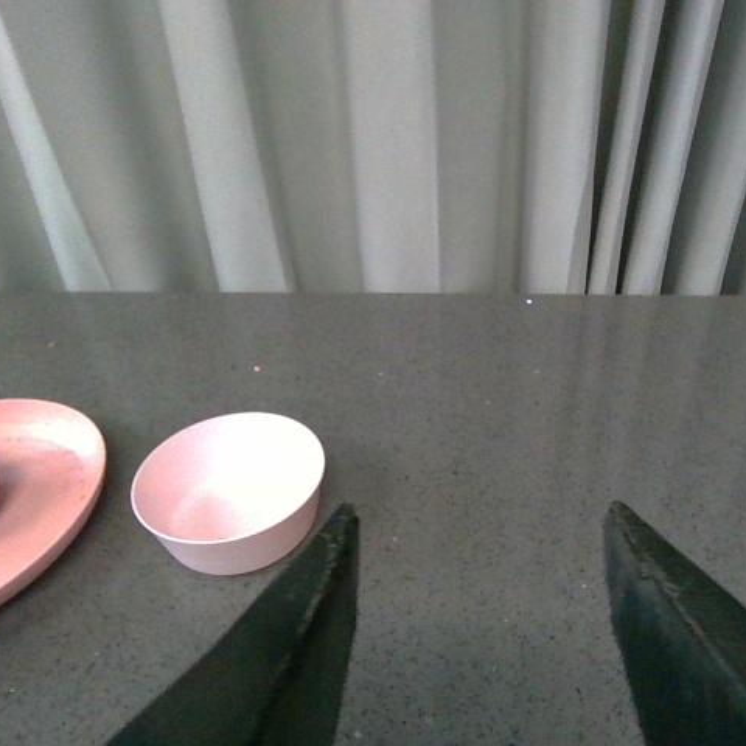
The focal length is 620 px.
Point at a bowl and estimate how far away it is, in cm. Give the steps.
Location: (224, 493)
Edges: (170, 552), (300, 423)
Span in pixels = √((300 − 170)² + (552 − 423)²) = 183 px
Physical span ≈ 11.8 cm
Distance from the camera = focal length × physical span ÷ span in pixels = 620 × 11.8 ÷ 183 = 40.0 cm
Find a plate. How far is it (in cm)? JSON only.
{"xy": [45, 446], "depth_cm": 47.3}
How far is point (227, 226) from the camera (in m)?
0.681
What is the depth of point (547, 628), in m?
0.347
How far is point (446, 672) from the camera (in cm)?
32.6
